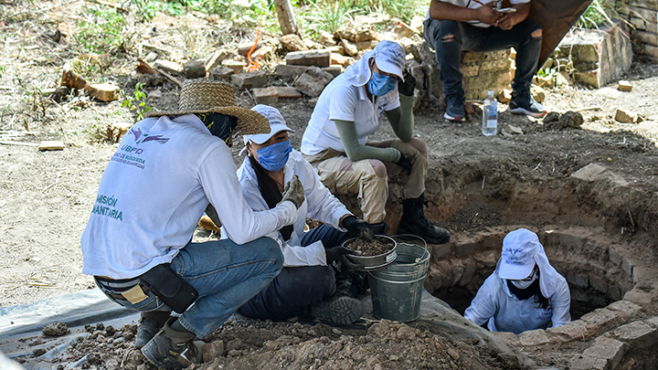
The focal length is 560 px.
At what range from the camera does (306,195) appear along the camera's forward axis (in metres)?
3.68

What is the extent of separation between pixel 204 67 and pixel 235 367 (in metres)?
5.42

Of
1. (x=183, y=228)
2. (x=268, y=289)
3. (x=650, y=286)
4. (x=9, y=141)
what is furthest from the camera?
(x=9, y=141)

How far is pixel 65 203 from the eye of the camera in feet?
17.1

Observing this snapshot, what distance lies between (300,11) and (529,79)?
14.0 feet

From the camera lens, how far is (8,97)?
7031 mm

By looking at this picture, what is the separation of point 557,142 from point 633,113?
4.17 feet

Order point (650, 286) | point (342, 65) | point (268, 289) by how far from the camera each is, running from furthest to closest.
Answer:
point (342, 65), point (650, 286), point (268, 289)

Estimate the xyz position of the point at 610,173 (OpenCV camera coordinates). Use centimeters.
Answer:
(265, -11, 527)

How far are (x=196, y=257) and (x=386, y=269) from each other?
118 cm

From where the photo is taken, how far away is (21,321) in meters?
3.46

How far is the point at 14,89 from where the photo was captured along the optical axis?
283 inches

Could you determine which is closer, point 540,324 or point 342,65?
point 540,324

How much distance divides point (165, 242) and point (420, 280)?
1.57 metres

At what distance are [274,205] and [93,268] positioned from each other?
112cm

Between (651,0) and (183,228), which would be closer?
(183,228)

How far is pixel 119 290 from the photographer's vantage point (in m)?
2.69

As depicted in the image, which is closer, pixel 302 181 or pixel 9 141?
pixel 302 181

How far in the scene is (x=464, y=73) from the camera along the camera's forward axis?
7.23m

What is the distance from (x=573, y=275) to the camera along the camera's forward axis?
5312 millimetres

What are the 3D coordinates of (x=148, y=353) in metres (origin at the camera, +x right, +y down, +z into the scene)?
(-0.89, 0.83, 2.77)

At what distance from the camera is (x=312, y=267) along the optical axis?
3275mm

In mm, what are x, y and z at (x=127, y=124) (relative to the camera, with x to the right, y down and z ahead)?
(-2289, -685, 6379)
